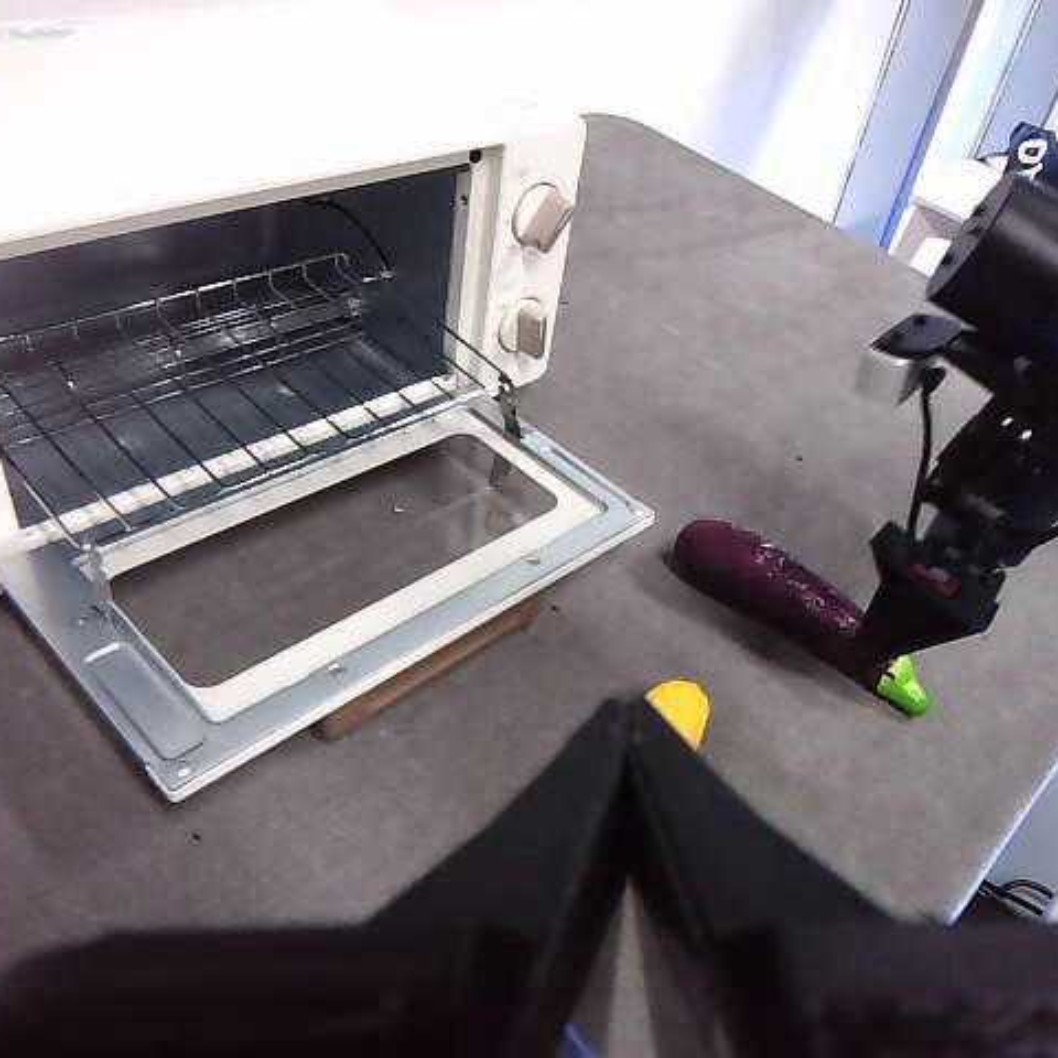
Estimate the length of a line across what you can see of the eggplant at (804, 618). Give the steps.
True size ≈ 3.8 cm
Edge pixels: (792, 640), (825, 583)
Apparent size = √((825 − 792)² + (640 − 583)²) = 66 px
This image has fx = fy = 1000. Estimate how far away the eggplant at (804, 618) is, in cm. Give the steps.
Distance = focal length × true size ÷ apparent size = 1000 × 3.8 ÷ 66 = 57.6 cm
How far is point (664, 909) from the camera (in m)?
0.093
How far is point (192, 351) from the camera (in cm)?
62.3
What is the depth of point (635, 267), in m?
0.893
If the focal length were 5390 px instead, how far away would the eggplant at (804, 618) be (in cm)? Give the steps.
Distance = focal length × true size ÷ apparent size = 5390 × 3.8 ÷ 66 = 310.3 cm
